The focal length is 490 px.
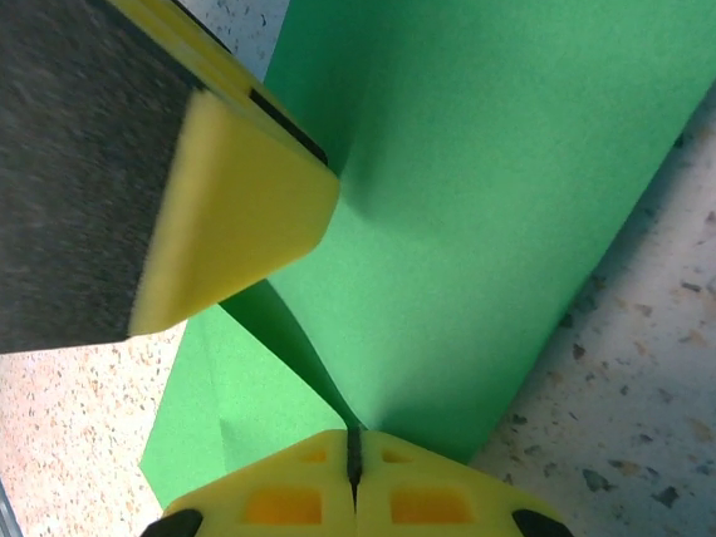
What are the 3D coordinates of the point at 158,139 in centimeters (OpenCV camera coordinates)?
(-2.3, -1.5, 5.6)

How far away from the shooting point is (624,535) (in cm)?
7.7

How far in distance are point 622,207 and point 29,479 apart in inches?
11.81

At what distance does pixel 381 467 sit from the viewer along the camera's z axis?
74mm

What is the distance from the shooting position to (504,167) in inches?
3.33

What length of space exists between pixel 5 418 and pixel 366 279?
279mm

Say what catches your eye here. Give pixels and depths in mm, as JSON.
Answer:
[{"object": "paper", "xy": [486, 195], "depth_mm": 87}]

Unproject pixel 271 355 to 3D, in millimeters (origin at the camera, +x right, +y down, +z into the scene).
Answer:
(-21, 22, 121)

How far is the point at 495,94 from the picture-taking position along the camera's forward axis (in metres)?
0.085

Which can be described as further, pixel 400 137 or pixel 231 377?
pixel 231 377

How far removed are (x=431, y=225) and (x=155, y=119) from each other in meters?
0.054

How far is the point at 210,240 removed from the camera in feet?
0.214

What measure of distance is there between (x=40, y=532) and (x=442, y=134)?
0.916 feet

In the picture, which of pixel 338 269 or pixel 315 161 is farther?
pixel 338 269

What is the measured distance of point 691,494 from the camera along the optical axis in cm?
7.2

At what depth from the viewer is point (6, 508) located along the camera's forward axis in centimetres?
27.8

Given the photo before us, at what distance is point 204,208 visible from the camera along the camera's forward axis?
0.202 feet

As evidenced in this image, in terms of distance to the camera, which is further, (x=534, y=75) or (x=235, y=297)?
(x=235, y=297)
